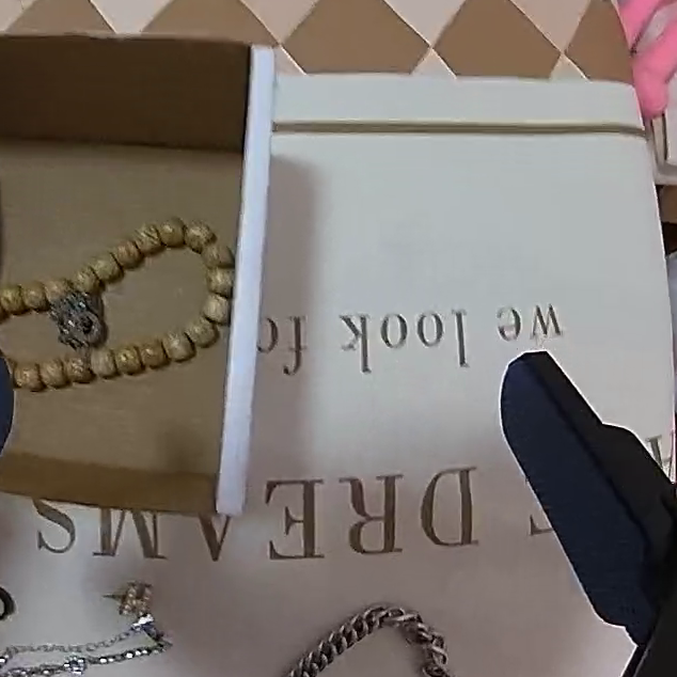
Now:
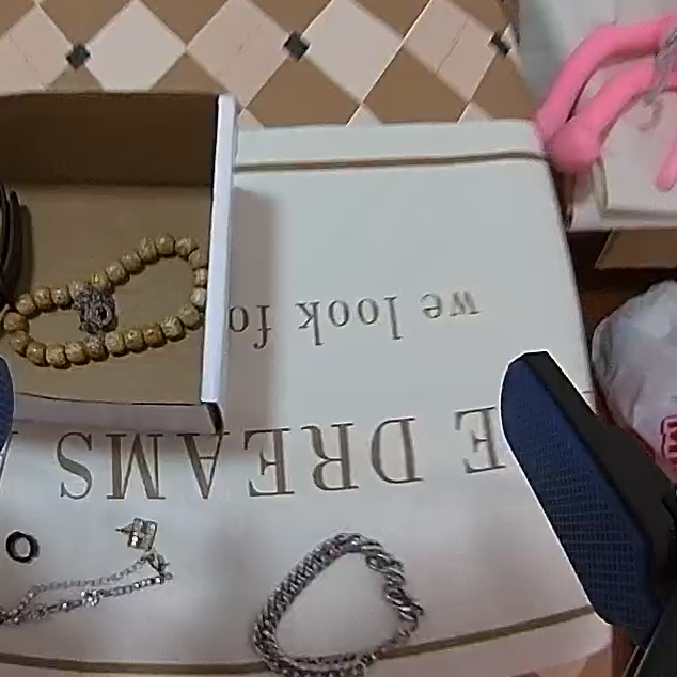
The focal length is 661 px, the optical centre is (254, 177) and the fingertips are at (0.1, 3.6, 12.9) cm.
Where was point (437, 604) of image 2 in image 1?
out of view
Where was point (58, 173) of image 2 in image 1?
[40, 126]
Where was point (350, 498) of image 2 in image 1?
[392, 563]
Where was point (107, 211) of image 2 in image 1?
[98, 183]
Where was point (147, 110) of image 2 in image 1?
[154, 58]
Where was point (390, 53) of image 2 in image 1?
out of view
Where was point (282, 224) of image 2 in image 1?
[325, 207]
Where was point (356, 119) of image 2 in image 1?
[423, 67]
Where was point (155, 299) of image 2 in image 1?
[156, 306]
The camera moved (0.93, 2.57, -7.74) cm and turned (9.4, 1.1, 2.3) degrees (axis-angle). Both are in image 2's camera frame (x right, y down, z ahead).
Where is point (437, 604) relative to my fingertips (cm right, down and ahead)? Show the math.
In image 1: out of view, so can't triangulate
Depth by eye ≈ 22.1 cm
Right of the camera ≈ 7.5 cm
Down from the camera ≈ 17.4 cm
Offset = (right, down, depth) − fingertips = (7.5, 17.4, 22.1) − (0.1, 3.6, 12.9) = (7.4, 13.8, 9.2) cm
Is that point where the fingertips would close? no
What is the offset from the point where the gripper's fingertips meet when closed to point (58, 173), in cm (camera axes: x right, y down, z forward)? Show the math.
In image 1: (40, 126)
Lens distortion: small
Corrected for the turn = (40, 126) rotated by (-9.4, -1.1, -2.3) degrees = (26, 244)
Parallax in y = 244 − 173 = 71 px
Pixels from centre = 244 − 177 = 67 px
Depth = (focal length × move down − pixels from centre × move ahead) / parallax = (661 × 2.57 − 67 × (-7.74)) / 71 = (1698.77 − (-518.58)) / 71 = 2217.35 / 71 = 31.2 cm
Right of the camera ≈ -9.6 cm
Down from the camera ≈ -0.2 cm
Offset = (right, down, depth) − fingertips = (-9.6, -0.2, 31.2) − (0.1, 3.6, 12.9) = (-9.7, -3.8, 18.3) cm
Is that point where the fingertips would close? no
